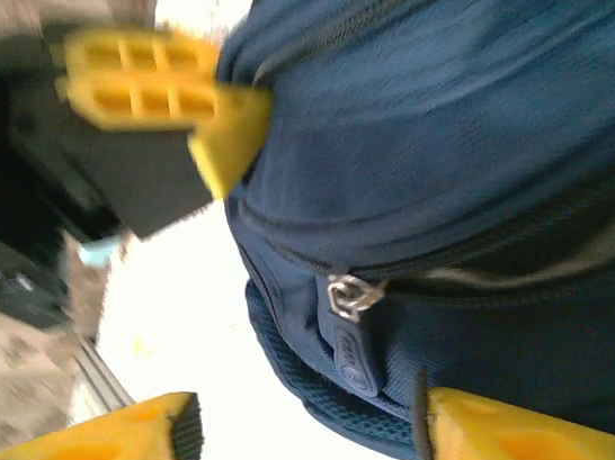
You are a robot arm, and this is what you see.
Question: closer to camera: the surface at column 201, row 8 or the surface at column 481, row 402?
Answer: The surface at column 481, row 402

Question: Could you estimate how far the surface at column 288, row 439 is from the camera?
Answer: 328 millimetres

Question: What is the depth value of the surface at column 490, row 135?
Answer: 94 millimetres

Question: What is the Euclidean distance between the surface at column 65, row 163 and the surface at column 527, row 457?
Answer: 131 millimetres

